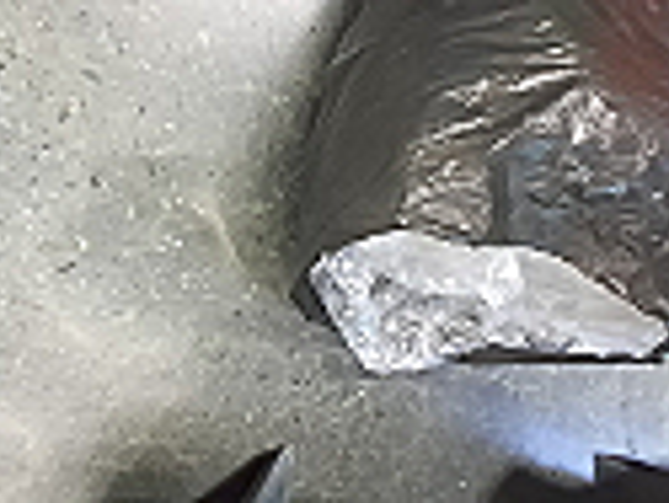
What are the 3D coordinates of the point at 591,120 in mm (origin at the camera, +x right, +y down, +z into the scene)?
(126, -64, 231)

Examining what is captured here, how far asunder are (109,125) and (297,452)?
1.039ft

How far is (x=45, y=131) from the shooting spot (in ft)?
1.151

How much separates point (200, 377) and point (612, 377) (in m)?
0.508

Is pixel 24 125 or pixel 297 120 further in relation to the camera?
pixel 297 120

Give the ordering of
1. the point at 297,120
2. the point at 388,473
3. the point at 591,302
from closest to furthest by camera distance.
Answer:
the point at 591,302, the point at 297,120, the point at 388,473

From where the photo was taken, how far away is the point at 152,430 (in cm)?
40.2

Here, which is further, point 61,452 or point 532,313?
point 61,452

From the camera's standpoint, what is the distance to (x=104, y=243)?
37.4cm

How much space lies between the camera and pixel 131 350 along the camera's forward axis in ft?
1.276

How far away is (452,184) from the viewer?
0.722ft

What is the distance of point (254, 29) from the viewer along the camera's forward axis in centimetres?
38.9

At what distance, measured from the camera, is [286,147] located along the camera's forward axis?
408 mm

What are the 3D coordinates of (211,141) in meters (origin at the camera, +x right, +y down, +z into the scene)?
(-0.096, -0.087, 0.387)

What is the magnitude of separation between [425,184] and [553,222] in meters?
0.088

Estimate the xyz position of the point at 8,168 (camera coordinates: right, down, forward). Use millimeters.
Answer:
(-224, -57, 346)

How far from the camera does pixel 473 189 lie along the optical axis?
22.4 cm

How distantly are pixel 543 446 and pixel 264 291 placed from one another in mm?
396

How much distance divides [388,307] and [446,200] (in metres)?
0.187

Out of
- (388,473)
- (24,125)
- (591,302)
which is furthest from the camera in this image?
(388,473)

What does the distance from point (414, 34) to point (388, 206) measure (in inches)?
3.95

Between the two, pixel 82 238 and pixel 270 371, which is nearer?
pixel 82 238

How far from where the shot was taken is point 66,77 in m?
0.350
